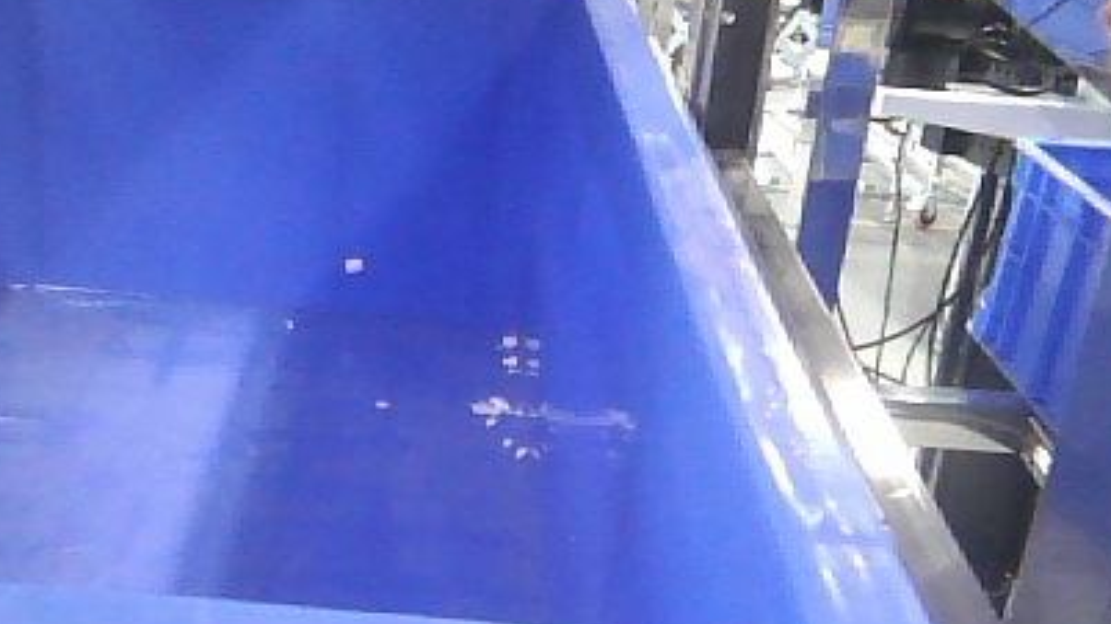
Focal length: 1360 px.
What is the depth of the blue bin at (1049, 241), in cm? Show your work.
Real span: about 18.5 cm
Edge pixels: (1014, 382), (1075, 144)
Span in the image = sqrt((1075 - 1014)^2 + (382 - 144)^2) = 246 px
Depth = focal length * real span / span in the image = 1360 * 18.5 / 246 = 102.3 cm
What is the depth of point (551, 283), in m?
0.569
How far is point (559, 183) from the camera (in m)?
0.551
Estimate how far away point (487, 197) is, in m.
0.619
